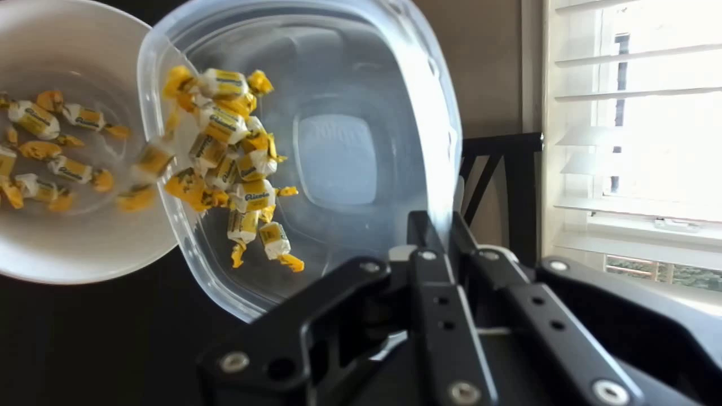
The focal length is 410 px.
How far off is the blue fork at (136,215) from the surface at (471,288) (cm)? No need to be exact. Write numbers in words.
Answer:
not in frame
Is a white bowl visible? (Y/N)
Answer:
Y
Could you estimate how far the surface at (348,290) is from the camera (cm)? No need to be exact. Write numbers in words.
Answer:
eleven centimetres
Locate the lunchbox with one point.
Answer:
(335,158)
